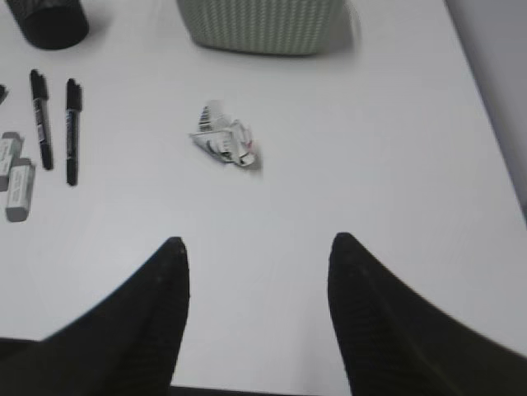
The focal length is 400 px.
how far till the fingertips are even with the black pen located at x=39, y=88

0.352 meters

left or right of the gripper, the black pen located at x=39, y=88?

Left

